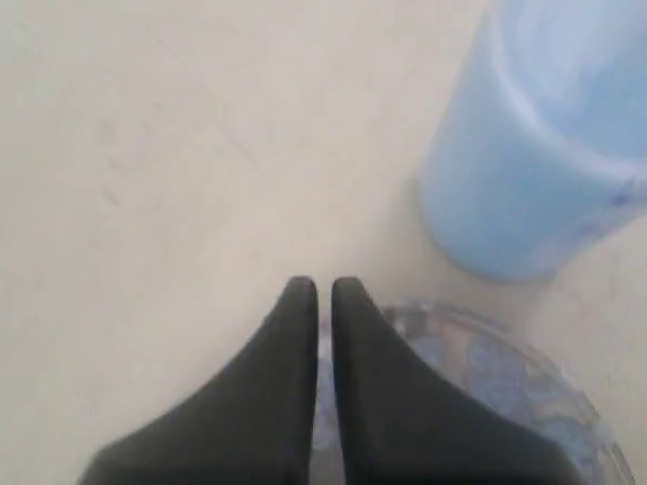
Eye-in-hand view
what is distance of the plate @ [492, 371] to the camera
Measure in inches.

Somewhere near 10.5 in.

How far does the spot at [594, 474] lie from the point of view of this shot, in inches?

Its depth is about 10.2 in.

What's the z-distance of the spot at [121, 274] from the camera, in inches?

It's about 11.4 in away.

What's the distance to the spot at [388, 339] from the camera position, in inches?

It's roughly 3.7 in from the lens.

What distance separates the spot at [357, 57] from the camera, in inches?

Estimated at 13.0 in.

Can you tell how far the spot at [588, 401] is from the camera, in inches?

Estimated at 10.8 in.

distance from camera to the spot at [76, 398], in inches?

Around 10.7 in.

